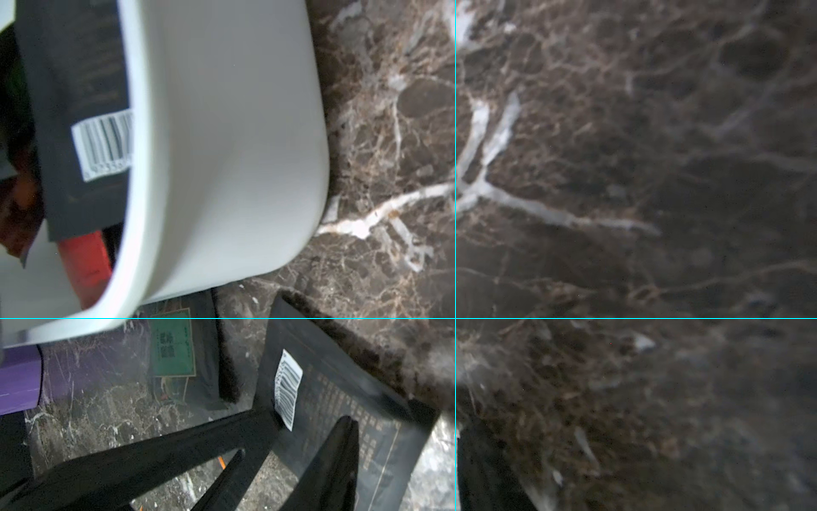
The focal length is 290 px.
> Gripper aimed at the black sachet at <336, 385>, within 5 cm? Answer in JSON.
{"estimate": true}
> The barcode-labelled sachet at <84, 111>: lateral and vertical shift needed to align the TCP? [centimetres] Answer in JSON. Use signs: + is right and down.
{"right_cm": -9.9, "down_cm": -8.7}
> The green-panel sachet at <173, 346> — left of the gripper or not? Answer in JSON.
{"estimate": true}
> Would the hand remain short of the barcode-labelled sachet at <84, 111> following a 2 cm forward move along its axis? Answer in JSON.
{"estimate": true}
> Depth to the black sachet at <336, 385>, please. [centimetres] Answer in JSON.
{"estimate_cm": 11.7}
